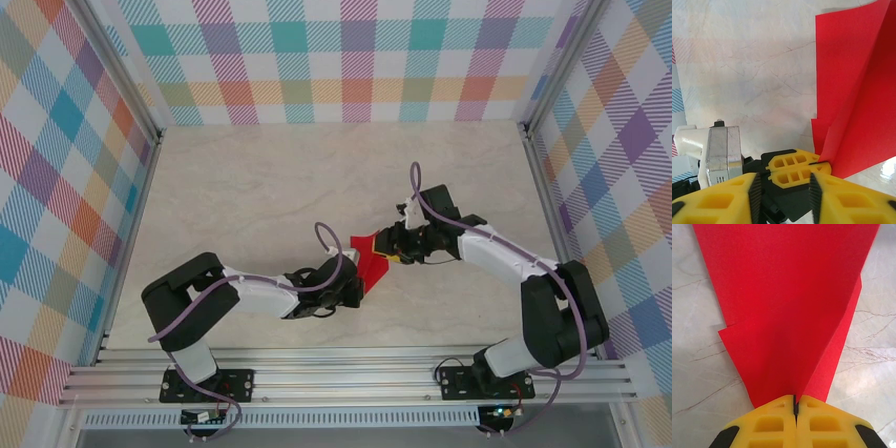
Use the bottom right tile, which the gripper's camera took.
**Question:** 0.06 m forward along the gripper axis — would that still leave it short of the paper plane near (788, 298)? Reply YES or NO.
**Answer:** NO

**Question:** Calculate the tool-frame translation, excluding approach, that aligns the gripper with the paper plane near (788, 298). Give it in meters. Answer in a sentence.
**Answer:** Getting the TCP in line with the paper plane near (788, 298) takes 0.004 m left and 0.046 m up.

